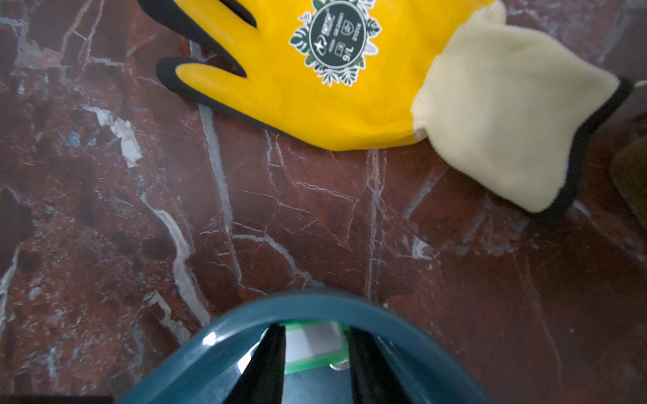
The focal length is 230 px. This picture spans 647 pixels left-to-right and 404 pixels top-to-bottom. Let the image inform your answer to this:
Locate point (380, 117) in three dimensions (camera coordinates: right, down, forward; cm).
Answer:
(3.1, -3.8, 10.9)

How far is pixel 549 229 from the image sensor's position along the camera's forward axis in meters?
0.115

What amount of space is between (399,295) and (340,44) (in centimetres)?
12.2

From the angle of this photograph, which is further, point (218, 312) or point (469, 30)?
point (218, 312)

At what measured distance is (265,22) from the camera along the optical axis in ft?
0.377

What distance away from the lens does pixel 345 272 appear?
121mm

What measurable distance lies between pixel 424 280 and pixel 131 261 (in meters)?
0.165

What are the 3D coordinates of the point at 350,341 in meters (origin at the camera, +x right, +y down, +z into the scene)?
(0.013, 0.050, 0.088)

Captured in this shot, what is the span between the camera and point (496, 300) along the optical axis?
113mm

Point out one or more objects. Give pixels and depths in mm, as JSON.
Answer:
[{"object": "green tag", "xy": [314, 344], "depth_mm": 115}, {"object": "yellow glove", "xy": [314, 81], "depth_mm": 113}]

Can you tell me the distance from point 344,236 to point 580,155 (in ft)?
0.369

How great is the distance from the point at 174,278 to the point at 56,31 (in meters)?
0.180

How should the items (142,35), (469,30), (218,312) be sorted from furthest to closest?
(142,35)
(218,312)
(469,30)

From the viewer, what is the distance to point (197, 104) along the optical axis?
140 millimetres

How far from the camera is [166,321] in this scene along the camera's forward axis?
127 millimetres

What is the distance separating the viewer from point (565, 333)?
10.9 cm

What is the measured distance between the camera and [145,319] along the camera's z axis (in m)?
0.128

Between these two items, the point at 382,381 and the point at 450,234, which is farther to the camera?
the point at 450,234
